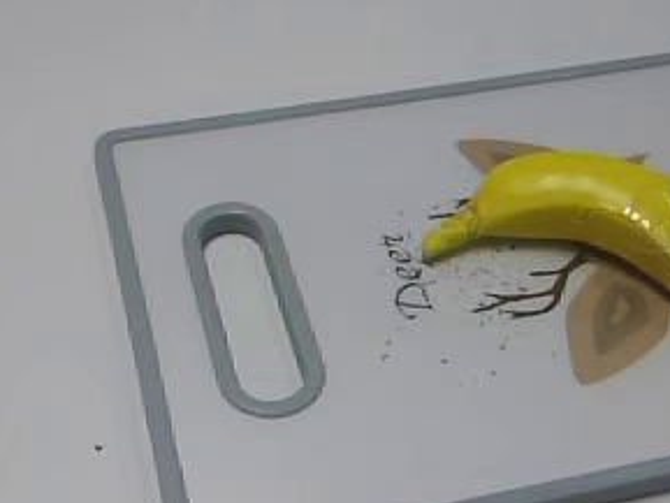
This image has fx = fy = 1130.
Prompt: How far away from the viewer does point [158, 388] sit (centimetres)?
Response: 41.8 cm

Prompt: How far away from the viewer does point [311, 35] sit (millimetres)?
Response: 579 mm

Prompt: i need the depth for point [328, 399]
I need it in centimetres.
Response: 41.5 cm

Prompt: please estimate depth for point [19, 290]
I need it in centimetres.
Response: 45.6 cm

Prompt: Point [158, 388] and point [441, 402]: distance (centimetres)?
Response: 10.5 cm

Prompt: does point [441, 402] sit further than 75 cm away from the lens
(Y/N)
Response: N

